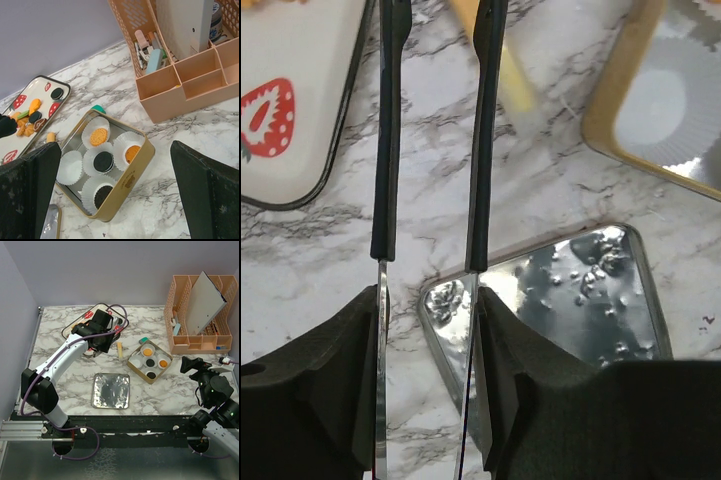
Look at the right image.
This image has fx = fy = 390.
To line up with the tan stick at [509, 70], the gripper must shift right.
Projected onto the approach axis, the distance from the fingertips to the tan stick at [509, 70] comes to 18cm.
